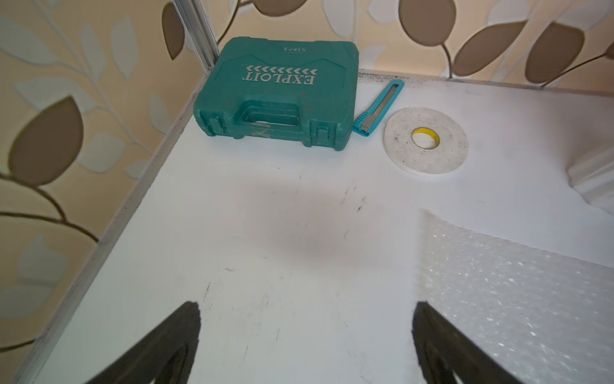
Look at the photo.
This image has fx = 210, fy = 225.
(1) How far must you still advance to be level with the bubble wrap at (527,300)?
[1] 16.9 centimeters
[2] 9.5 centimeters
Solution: 2
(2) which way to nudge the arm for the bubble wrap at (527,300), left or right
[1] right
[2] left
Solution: 1
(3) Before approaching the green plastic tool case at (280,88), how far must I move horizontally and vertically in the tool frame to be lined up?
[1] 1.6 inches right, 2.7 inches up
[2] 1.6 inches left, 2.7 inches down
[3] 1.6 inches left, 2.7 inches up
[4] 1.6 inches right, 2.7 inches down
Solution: 3
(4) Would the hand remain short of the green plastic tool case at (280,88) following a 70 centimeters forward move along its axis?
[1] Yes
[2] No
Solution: 2
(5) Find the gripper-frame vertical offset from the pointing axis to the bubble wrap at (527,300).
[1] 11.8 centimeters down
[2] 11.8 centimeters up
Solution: 1
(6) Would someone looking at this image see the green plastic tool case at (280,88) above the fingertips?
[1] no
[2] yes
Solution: 2
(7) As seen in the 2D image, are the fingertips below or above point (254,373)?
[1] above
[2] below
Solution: 1
